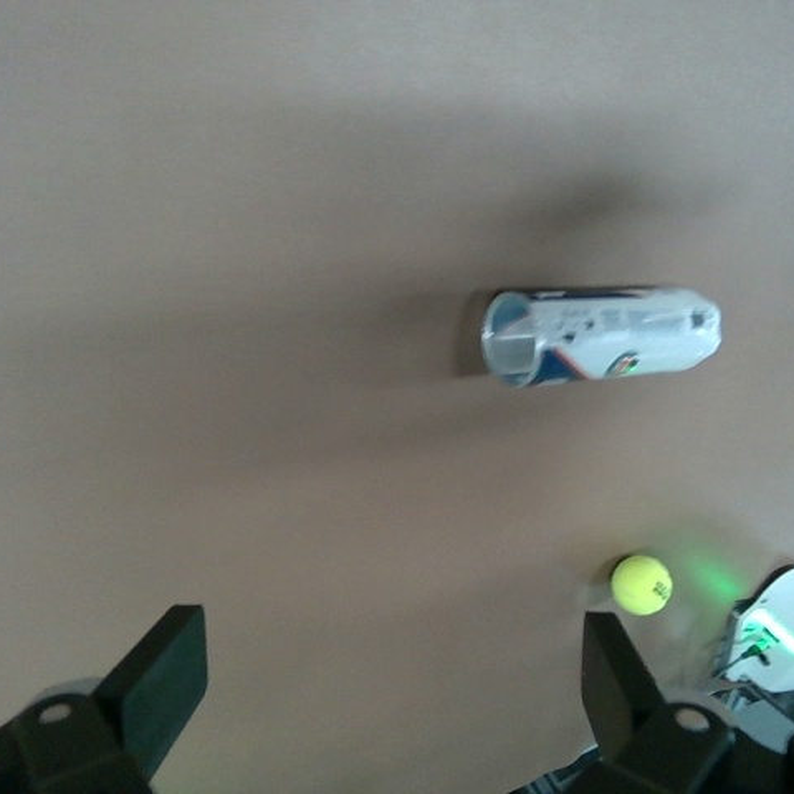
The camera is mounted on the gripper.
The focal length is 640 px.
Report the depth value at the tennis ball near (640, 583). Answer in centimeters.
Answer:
73 centimeters
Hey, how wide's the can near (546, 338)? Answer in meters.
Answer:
0.08 meters
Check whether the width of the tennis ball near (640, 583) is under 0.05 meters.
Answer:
no
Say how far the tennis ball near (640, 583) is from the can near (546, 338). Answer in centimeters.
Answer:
38 centimeters
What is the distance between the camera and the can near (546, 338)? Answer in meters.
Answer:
0.49 meters
